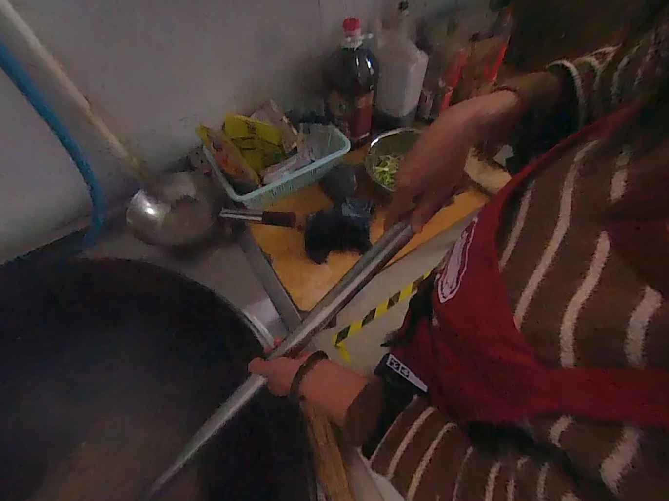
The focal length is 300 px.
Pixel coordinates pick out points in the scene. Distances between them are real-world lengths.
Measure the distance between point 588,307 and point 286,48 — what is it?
835mm

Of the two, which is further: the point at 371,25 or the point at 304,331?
the point at 371,25

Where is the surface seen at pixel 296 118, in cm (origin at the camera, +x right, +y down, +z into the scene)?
(-12.1, -42.3, 96.0)

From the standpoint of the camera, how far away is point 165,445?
69.3 centimetres

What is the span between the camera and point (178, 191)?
0.788 metres

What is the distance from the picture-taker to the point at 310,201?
0.847m

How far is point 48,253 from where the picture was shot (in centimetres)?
70.0

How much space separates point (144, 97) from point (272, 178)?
16.12 inches

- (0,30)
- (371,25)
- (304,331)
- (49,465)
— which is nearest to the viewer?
(304,331)

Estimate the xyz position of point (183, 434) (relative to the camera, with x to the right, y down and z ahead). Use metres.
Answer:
(-0.358, 0.438, 0.713)

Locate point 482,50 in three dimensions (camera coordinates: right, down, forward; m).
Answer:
(0.454, -0.612, 0.918)

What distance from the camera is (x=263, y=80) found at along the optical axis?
2.761 ft

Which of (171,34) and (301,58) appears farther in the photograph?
(301,58)

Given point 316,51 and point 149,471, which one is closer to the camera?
point 149,471

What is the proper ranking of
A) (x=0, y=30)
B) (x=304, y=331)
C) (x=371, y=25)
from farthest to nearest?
(x=371, y=25) > (x=0, y=30) > (x=304, y=331)

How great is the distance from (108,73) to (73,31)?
0.095 meters

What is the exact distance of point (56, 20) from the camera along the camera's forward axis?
0.615 meters

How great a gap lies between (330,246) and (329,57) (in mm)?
506

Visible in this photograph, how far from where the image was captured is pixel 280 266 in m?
0.772

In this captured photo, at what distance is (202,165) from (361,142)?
480 mm

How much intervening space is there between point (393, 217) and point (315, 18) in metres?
0.597

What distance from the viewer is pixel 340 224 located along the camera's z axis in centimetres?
79.2

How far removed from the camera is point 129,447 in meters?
0.676
